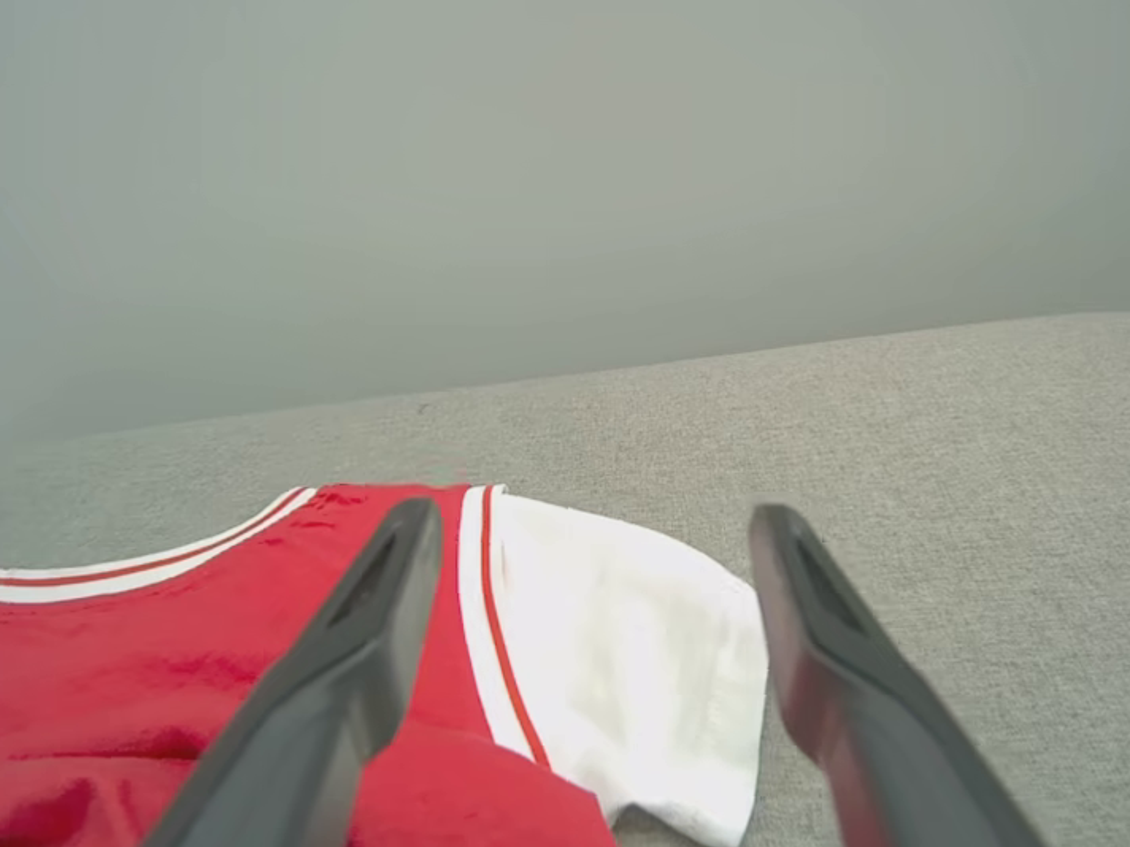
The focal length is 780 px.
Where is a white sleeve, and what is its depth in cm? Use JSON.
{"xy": [627, 617], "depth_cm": 25.5}
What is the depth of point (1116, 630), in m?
0.238
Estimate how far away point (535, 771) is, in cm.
18.5
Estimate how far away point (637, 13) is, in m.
0.506
